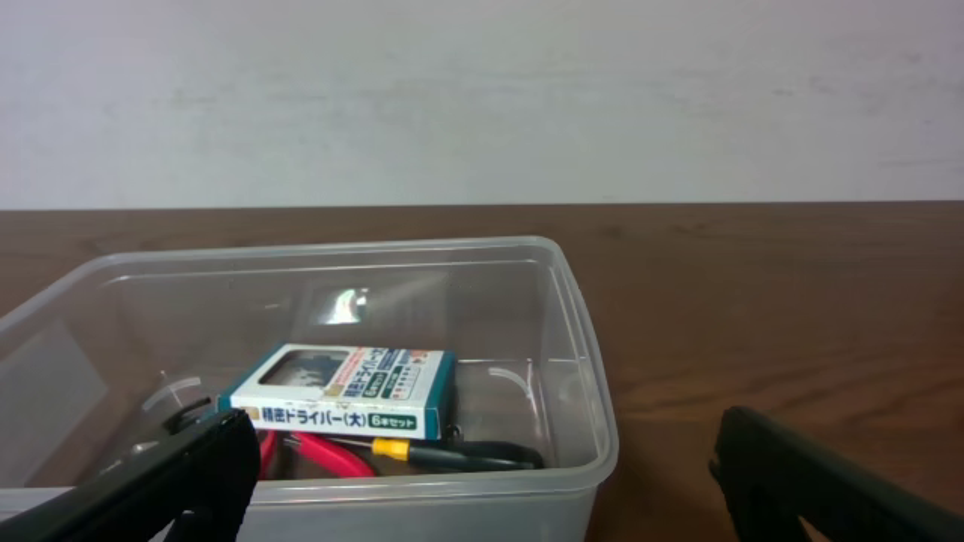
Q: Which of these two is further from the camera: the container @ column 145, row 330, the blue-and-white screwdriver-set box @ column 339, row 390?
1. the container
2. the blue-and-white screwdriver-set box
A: 1. the container
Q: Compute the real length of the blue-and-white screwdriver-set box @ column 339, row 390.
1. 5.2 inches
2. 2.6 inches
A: 1. 5.2 inches
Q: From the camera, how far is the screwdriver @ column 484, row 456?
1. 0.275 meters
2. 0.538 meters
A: 1. 0.275 meters
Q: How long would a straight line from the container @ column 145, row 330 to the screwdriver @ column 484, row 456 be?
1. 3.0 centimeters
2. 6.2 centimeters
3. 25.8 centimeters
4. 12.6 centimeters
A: 3. 25.8 centimeters
